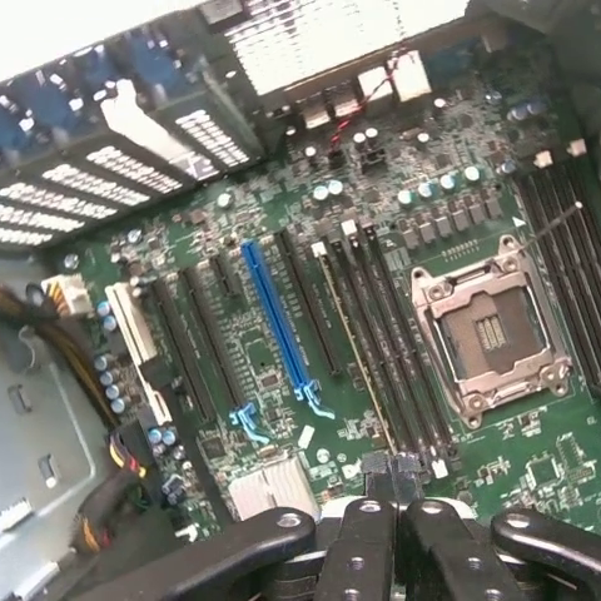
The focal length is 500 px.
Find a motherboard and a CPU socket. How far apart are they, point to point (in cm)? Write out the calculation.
Motherboard: pixel (407, 287), depth ≈ 29.5 cm
CPU socket: pixel (485, 316), depth ≈ 29.3 cm
Gap in the image plane ≈ 4.9 cm
Depth gap = 29.5 - 29.3 = 0.2 cm
Total distance = sqrt(gap in the image plane^2 + depth gap^2) = sqrt(4.9^2 + 0.2^2) = 4.9 cm
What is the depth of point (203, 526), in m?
0.305
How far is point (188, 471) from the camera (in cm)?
30.3
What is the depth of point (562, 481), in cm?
30.1
